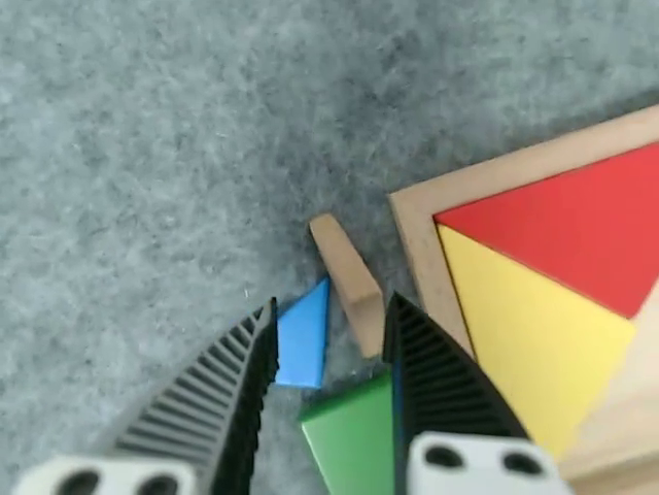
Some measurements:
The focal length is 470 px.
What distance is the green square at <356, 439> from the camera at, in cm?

13.8

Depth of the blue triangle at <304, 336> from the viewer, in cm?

13.5

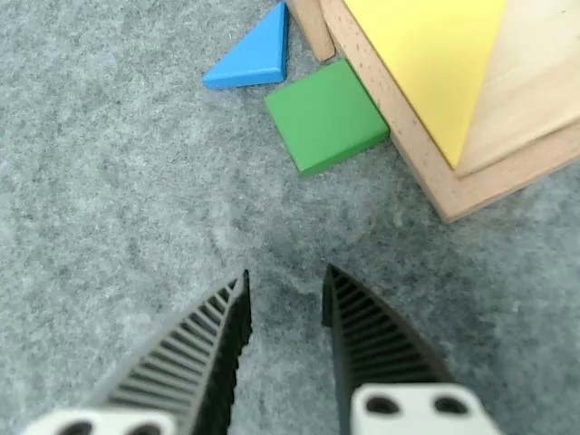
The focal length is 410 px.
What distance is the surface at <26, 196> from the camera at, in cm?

17.9

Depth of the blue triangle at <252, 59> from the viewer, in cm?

16.2

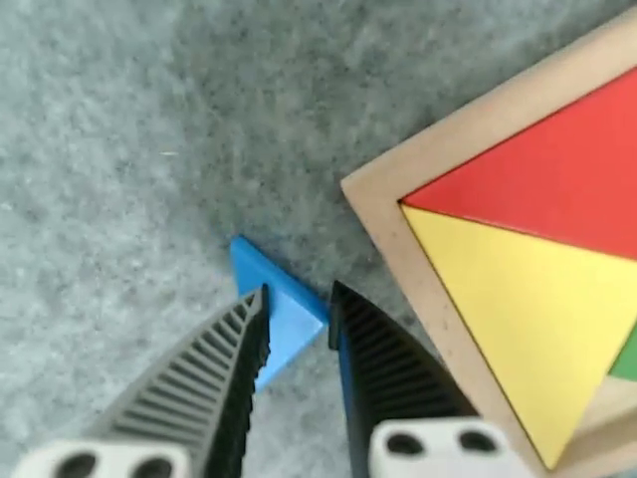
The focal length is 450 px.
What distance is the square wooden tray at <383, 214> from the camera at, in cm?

10.1

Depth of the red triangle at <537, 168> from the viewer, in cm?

9.6

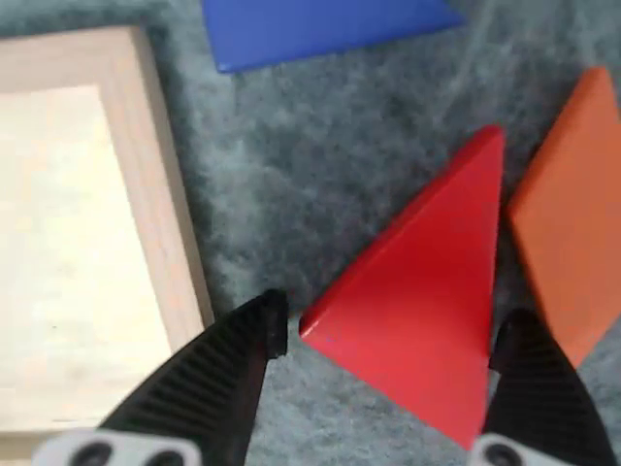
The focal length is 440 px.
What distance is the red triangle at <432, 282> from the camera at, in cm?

10.7

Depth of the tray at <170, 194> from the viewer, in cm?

10.0

